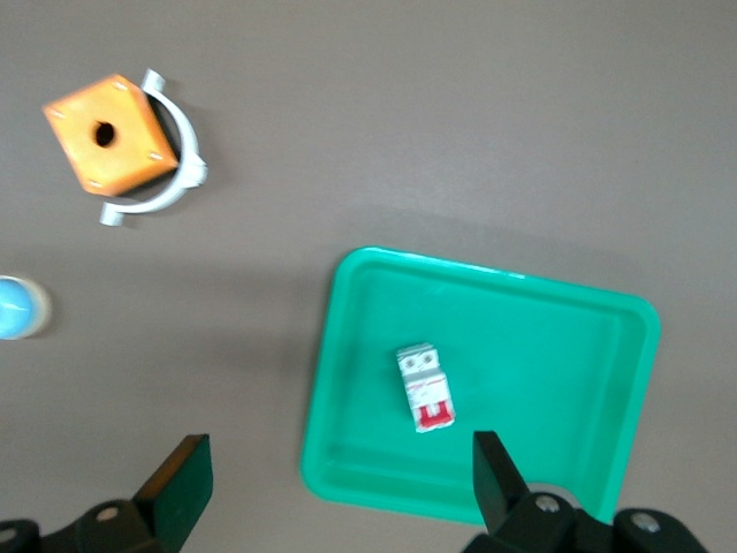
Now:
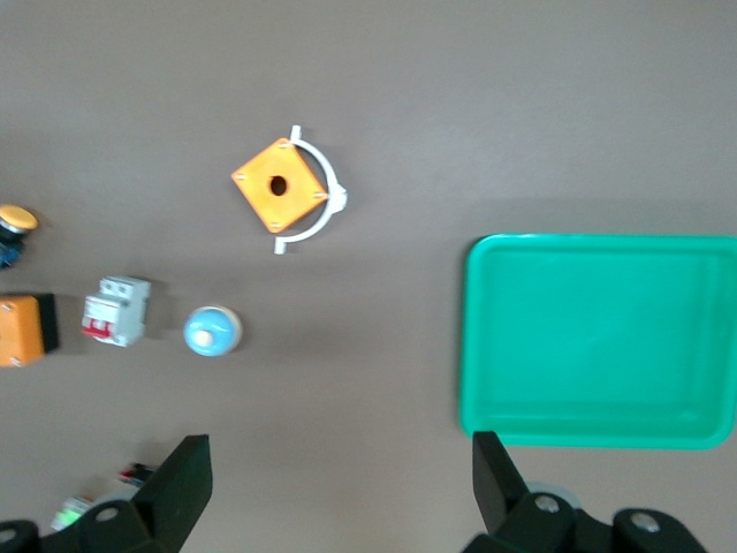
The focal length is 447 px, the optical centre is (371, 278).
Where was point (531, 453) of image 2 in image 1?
[384, 517]
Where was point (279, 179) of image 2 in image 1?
[107, 126]
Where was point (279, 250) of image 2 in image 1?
[108, 220]
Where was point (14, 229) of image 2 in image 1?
out of view
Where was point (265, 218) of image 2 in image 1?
[81, 172]
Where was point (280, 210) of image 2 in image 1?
[103, 165]
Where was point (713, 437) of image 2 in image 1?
hidden
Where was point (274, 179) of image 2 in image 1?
[102, 125]
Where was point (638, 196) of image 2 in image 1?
[546, 234]
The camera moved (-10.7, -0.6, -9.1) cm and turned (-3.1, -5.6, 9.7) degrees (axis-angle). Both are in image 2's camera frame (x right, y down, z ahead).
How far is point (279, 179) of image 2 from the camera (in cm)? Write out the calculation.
In image 1: (107, 126)
Lens distortion: small
With the camera's turn undone = (107, 126) rotated by (3.1, 5.6, -9.7) degrees = (136, 149)
Disparity in x = 136 − 279 = -143 px
Pixels from centre = 136 − 371 = -235 px
Depth = (focal length × move right − pixels from centre × move ahead) / disparity = (447 × (-10.7) − (-235) × (-9.1)) / (-143) = (-4782.9 − 2138.5) / (-143) = -6921.4 / (-143) = 48.4 cm
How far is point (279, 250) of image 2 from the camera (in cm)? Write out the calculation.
In image 1: (108, 220)
Lens distortion: small
With the camera's turn undone = (108, 220) rotated by (3.1, 5.6, -9.7) degrees = (155, 239)
Disparity in x = 155 − 279 = -124 px
Pixels from centre = 155 − 371 = -216 px
Depth = (focal length × move right − pixels from centre × move ahead) / disparity = (447 × (-10.7) − (-216) × (-9.1)) / (-124) = (-4782.9 − 1965.6) / (-124) = -6748.5 / (-124) = 54.4 cm
